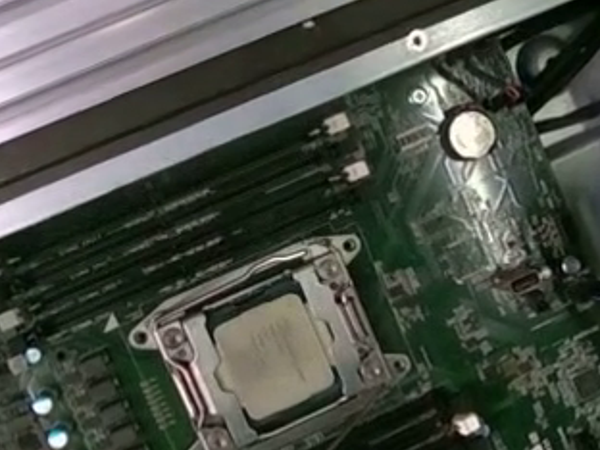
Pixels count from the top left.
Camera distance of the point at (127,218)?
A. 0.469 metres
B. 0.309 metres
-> B
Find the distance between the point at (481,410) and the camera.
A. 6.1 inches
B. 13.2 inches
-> B
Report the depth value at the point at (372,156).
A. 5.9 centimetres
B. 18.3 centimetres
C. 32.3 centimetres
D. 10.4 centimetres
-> C
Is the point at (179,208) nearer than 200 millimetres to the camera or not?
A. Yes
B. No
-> B
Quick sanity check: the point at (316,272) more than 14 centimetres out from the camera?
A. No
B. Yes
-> B
